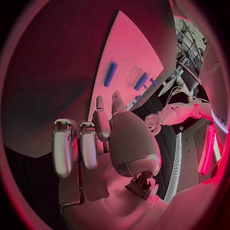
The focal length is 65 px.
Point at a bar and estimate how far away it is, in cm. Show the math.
Position in the image: (110, 74)
Opposite edges: (105, 86), (115, 62)
Span in pixels = sqrt((115 - 105)^2 + (86 - 62)^2) = 26 px
Real span: about 5.0 cm
Depth = focal length * real span / span in pixels = 65 * 5.0 / 26 = 12.5 cm
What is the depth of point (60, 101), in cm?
11.7
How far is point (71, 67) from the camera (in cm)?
8.6
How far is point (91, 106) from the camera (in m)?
0.199
